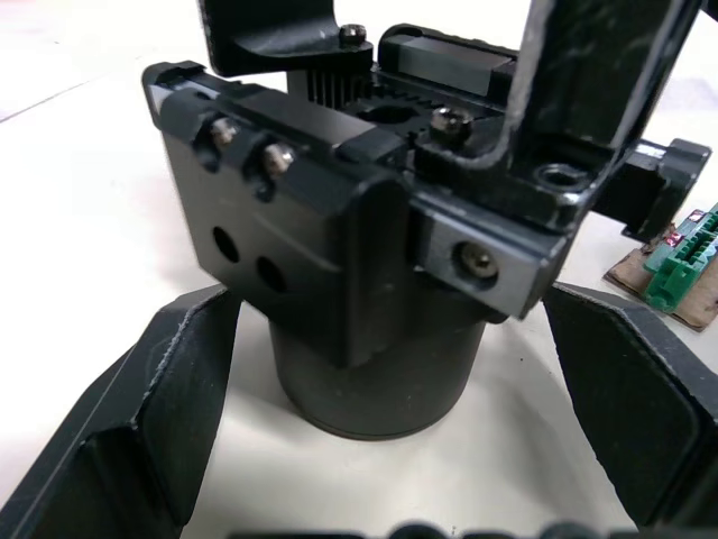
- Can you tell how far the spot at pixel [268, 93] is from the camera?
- 6.3 cm.
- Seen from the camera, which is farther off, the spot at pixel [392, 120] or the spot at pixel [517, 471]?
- The spot at pixel [517, 471].
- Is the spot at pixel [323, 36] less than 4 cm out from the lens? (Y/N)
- N.
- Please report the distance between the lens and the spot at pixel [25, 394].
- 9.9 cm.
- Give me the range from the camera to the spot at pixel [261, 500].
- 8.3 cm.
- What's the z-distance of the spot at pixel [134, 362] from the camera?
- 6.3 cm.
